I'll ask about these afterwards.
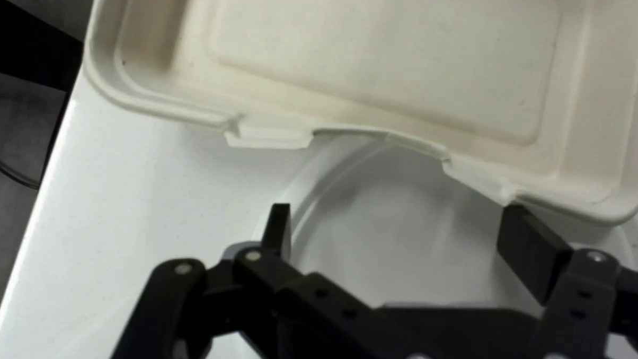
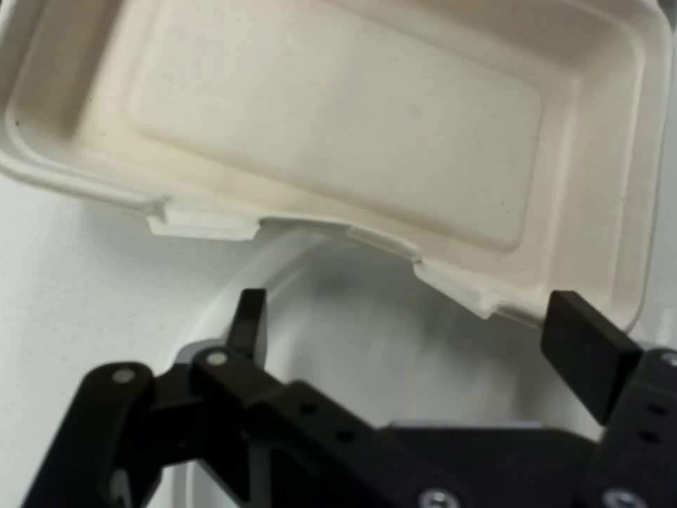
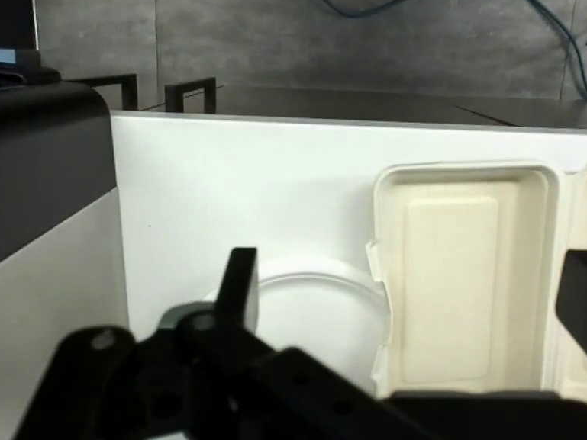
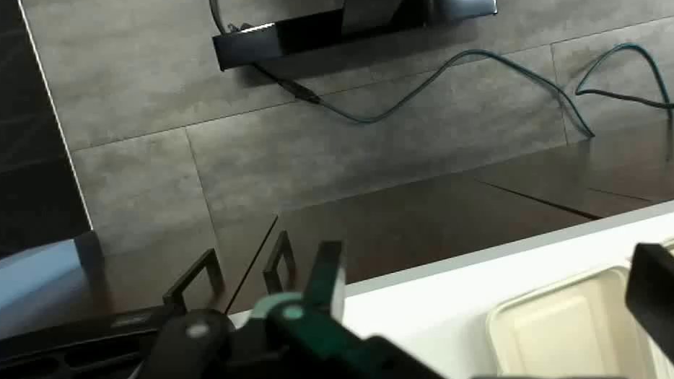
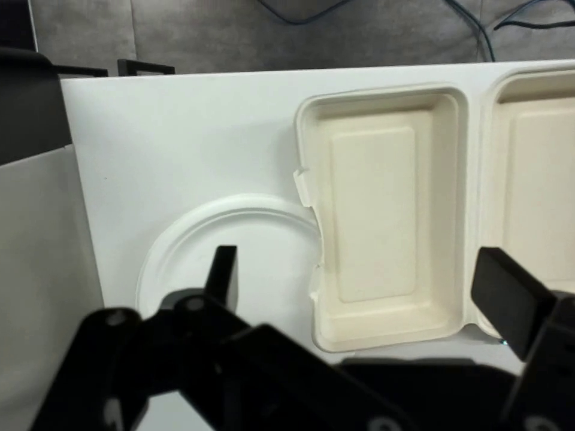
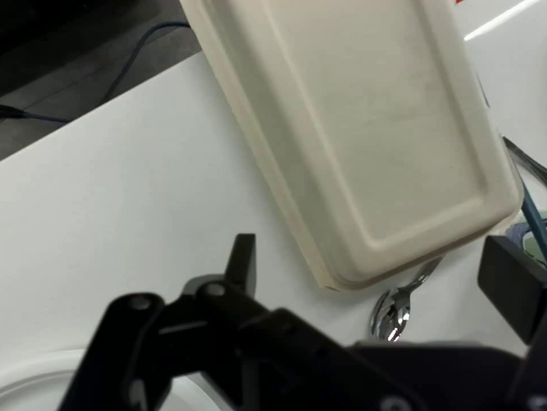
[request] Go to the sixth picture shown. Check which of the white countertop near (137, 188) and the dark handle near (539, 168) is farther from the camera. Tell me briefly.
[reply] The dark handle, by depth.
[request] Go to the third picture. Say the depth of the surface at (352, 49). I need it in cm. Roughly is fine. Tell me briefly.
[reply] 125 centimetres or so.
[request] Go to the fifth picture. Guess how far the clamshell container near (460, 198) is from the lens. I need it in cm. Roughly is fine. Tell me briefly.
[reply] I'd say 41 centimetres.
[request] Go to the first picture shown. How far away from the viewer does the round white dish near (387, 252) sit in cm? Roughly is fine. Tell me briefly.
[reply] Looks like 21 centimetres.
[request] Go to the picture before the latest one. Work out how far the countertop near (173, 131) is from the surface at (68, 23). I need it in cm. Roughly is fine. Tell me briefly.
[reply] 101 centimetres or so.
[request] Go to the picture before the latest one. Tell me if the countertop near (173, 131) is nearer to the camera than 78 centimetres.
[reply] Yes.
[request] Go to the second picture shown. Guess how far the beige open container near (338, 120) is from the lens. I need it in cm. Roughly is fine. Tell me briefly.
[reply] Close to 22 centimetres.
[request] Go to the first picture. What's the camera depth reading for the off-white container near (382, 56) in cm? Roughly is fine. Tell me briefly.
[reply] I'd estimate 20 centimetres.
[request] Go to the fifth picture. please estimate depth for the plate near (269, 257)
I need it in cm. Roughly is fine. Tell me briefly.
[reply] Around 43 centimetres.
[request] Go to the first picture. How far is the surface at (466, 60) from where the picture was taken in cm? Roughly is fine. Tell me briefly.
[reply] 20 centimetres, roughly.
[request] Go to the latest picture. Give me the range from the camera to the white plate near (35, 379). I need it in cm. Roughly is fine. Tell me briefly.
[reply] Maybe 28 centimetres.
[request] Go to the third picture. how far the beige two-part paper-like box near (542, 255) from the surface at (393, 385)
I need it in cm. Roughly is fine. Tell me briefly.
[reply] About 17 centimetres apart.
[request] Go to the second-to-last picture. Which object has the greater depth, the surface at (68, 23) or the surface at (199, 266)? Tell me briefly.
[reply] The surface at (68, 23) is the farther one.
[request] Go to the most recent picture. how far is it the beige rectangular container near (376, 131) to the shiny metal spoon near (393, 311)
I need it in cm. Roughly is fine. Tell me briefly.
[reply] Close to 17 centimetres.
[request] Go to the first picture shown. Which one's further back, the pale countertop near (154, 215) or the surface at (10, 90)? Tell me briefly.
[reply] The surface at (10, 90) is further away.
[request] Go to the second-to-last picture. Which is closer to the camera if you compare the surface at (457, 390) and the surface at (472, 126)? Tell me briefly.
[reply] The surface at (457, 390) is closest.
